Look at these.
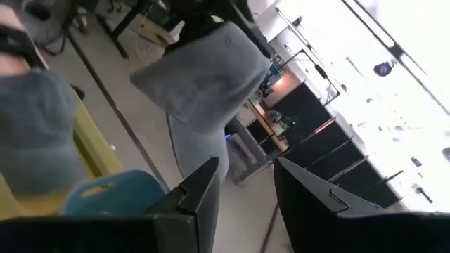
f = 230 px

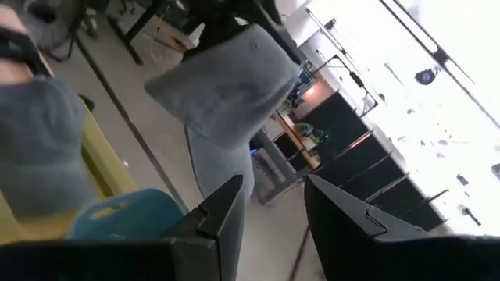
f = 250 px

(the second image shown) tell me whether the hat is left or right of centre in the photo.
Left
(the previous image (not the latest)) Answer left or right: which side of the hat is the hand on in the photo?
Right
